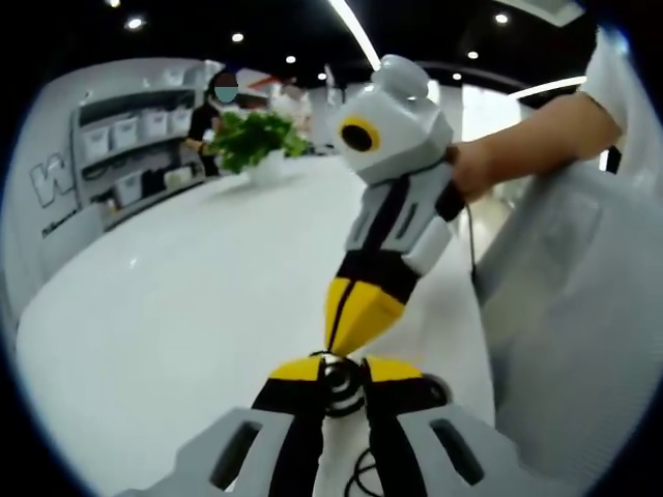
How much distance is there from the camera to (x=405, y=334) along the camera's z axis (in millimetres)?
178

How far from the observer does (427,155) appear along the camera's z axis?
0.388 ft

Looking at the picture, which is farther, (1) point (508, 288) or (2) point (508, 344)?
(1) point (508, 288)

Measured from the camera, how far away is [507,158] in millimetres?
154

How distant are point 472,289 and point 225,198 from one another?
2.403ft

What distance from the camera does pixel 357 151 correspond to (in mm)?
139

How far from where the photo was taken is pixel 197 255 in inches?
12.55

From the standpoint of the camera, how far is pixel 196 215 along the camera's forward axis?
51.9cm

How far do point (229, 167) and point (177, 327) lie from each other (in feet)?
2.209

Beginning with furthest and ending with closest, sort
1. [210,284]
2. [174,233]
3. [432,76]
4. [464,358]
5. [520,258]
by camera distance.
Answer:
1. [432,76]
2. [174,233]
3. [210,284]
4. [520,258]
5. [464,358]

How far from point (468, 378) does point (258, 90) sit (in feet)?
12.852

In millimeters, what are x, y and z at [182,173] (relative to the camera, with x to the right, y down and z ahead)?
(-1728, -888, 1865)

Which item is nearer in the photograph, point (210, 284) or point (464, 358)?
point (464, 358)

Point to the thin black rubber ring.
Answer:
(342, 398)

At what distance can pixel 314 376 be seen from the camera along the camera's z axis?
85mm

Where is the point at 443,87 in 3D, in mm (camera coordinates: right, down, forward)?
(2343, -3731, 3473)

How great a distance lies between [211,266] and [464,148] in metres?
0.342

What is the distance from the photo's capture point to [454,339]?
0.166m
